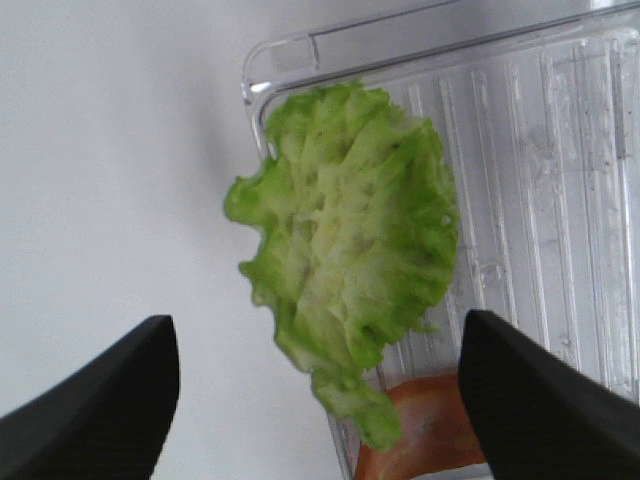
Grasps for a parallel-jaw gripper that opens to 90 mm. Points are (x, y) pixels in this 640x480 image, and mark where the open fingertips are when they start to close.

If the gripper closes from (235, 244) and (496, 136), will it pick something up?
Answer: Yes

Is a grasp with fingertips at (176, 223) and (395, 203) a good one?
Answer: Yes

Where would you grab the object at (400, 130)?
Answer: [[215, 232], [431, 414]]

